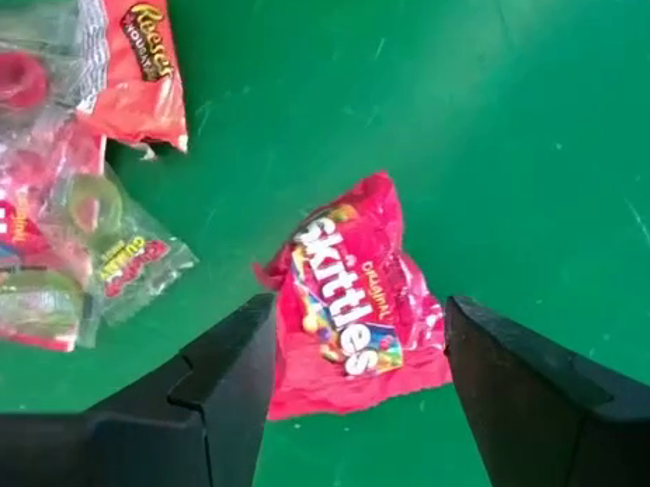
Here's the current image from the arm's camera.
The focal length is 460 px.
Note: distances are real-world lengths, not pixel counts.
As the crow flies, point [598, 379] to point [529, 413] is 11 mm.
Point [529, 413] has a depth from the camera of 70 mm.
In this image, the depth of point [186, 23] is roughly 185 mm.
